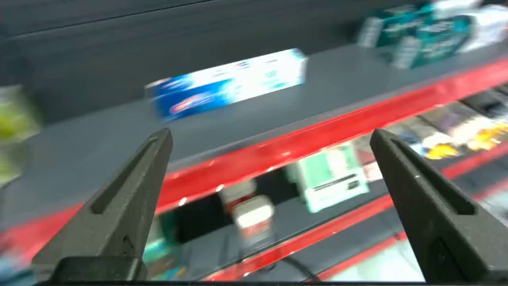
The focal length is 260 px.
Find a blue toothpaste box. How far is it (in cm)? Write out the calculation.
Pixel: (231, 79)
Edge pixels: (226, 64), (236, 102)
Span in the image = sqrt((236 - 226)**2 + (102 - 64)**2) = 39 px
Real span ~ 5.1 cm
Depth = focal length * real span / span in the image = 260 * 5.1 / 39 = 34.0 cm
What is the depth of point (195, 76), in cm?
32.2
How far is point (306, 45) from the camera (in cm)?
45.9
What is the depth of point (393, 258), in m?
1.095
